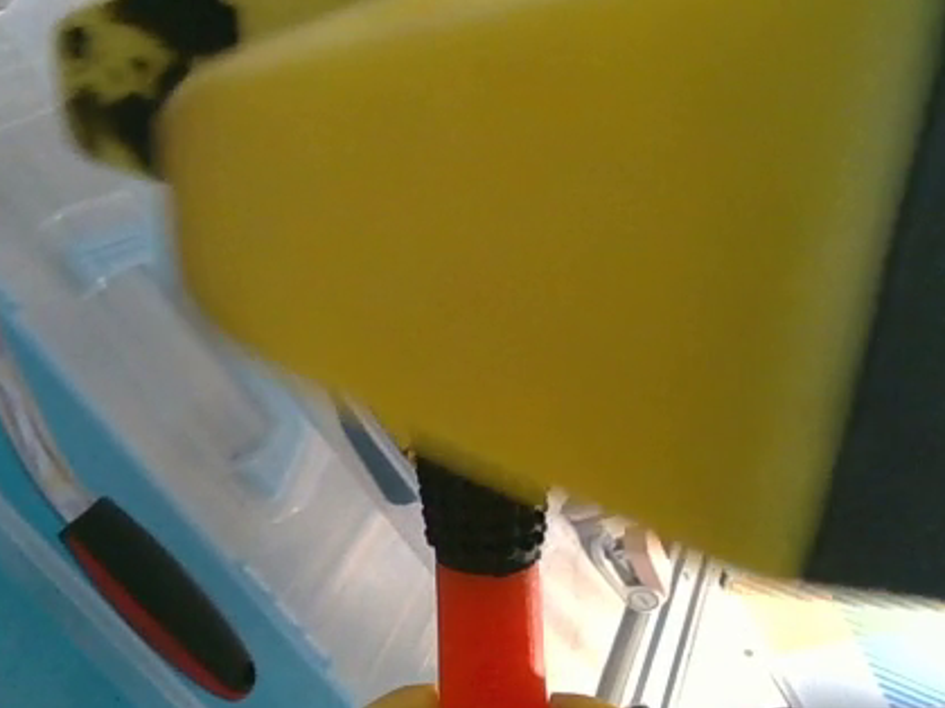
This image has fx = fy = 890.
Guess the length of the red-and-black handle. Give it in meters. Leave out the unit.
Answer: 0.065
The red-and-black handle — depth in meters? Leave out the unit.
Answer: 0.231
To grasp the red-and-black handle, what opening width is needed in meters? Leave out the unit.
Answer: 0.021
